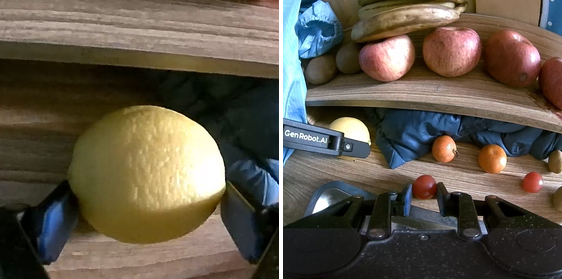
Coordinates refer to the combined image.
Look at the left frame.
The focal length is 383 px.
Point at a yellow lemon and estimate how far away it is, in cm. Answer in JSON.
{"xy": [146, 172], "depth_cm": 11.5}
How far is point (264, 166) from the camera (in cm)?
17.5
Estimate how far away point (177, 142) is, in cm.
12.0
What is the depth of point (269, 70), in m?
0.148
